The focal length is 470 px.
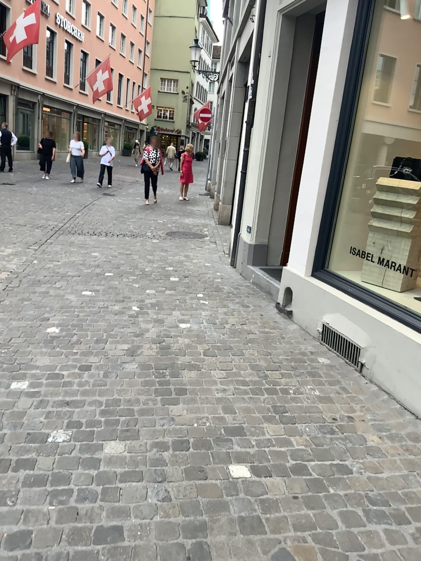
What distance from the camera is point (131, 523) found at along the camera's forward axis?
1.73m

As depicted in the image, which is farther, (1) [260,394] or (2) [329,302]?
(2) [329,302]

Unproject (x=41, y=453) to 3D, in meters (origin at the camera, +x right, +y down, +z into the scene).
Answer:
(-0.75, 0.80, 2.09)

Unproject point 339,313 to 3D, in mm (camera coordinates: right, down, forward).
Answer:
(945, 283, 3393)

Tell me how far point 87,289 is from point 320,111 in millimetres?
2621

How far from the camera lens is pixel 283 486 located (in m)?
2.00

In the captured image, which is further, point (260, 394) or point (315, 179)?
point (315, 179)

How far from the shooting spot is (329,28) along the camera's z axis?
11.8ft

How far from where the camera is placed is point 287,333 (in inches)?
148

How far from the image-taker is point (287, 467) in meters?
2.13

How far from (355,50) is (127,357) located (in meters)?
2.82

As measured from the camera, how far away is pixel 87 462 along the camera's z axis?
205 cm

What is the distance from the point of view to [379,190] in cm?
349

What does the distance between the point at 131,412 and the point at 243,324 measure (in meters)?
1.62

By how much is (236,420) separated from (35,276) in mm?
3089

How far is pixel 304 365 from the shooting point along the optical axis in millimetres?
3182

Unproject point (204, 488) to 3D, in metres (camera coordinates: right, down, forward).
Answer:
(-0.02, 0.89, 1.95)

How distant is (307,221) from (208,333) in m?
1.23

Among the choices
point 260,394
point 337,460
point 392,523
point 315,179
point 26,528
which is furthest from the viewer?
point 315,179

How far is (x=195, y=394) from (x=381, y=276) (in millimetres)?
1812

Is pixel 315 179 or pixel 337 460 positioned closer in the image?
pixel 337 460

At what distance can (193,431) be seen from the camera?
234 centimetres

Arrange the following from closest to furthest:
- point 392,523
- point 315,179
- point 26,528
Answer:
point 26,528, point 392,523, point 315,179
